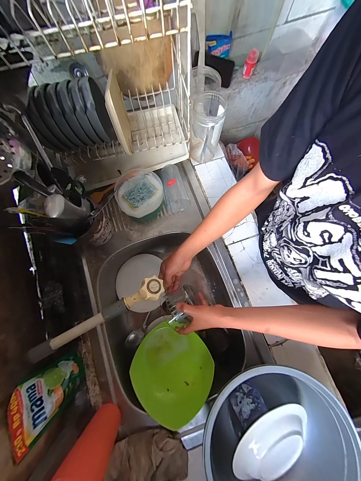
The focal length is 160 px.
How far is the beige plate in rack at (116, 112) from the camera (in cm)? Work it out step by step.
Opposite edges: (108, 74), (130, 155)
True size ≈ 23.7 cm
Apparent size = √((130 - 108)² + (155 - 74)²) = 84 px
Distance from the camera = focal length × true size / apparent size = 160 × 23.7 / 84 = 45.1 cm
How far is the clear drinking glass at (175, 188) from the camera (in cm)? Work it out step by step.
Opposite edges: (164, 167), (180, 211)
True size ≈ 15.1 cm
Apparent size = √((180 - 164)² + (211 - 167)²) = 47 px
Distance from the camera = focal length × true size / apparent size = 160 × 15.1 / 47 = 51.4 cm
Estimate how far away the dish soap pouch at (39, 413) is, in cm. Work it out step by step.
Opposite edges: (81, 358), (10, 444)
True size ≈ 24.9 cm
Apparent size = √((81 - 10)² + (444 - 358)²) = 112 px
Distance from the camera = focal length × true size / apparent size = 160 × 24.9 / 112 = 35.6 cm
